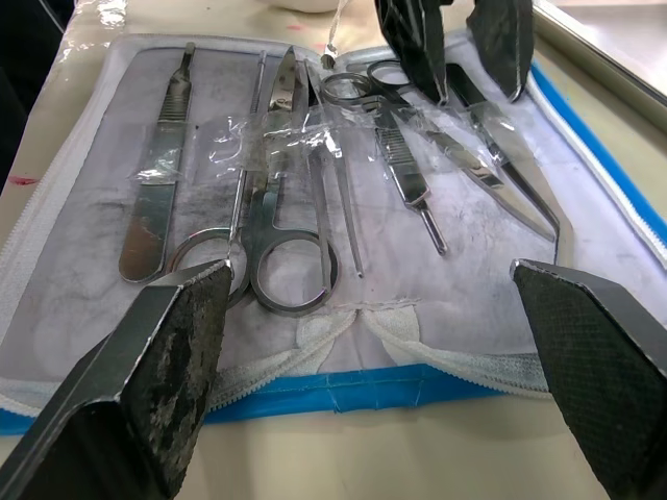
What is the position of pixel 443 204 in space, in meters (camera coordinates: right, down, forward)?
(0.034, -0.013, 0.127)

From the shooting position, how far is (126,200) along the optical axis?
12.3 cm

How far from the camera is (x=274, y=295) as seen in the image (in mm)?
106

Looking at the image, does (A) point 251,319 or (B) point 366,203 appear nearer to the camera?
(A) point 251,319

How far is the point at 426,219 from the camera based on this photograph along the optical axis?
4.83 inches

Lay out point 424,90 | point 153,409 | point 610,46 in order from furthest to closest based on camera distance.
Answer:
point 610,46, point 424,90, point 153,409

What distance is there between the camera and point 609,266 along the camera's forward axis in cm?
11.5

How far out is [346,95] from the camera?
167 mm

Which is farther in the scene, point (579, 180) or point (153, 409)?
point (579, 180)

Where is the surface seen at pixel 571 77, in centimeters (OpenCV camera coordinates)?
(12.2, -8.6, 20.8)

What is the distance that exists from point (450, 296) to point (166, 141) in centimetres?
10.7

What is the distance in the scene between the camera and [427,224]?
122mm

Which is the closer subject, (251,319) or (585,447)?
(585,447)

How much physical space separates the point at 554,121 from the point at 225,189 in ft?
0.425

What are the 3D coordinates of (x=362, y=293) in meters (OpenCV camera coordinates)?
(0.008, 0.012, 0.108)

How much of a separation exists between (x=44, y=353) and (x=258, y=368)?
48 millimetres

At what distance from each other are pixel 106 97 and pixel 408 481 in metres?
0.165

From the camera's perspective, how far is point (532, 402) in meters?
0.096

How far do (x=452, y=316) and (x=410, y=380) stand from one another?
2.0 cm

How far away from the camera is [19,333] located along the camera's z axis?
9.3 centimetres

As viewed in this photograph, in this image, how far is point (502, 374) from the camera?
0.313ft

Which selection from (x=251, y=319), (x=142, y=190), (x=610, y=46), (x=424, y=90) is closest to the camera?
(x=251, y=319)
